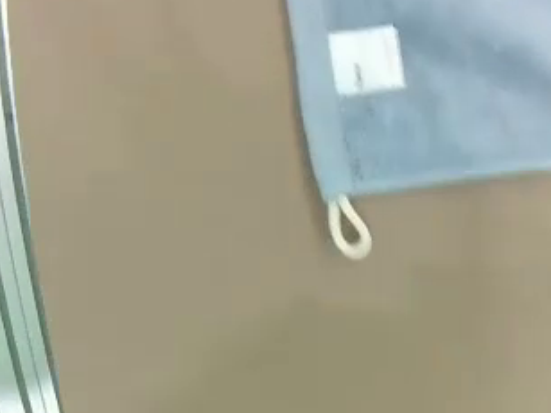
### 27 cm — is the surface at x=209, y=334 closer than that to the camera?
No

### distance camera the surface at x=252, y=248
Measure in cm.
About 34.4 cm

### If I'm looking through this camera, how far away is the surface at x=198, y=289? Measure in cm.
About 34.5 cm

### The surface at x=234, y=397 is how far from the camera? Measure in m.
About 0.361 m

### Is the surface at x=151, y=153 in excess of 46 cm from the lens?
No

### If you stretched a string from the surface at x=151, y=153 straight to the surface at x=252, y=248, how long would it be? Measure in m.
About 0.073 m

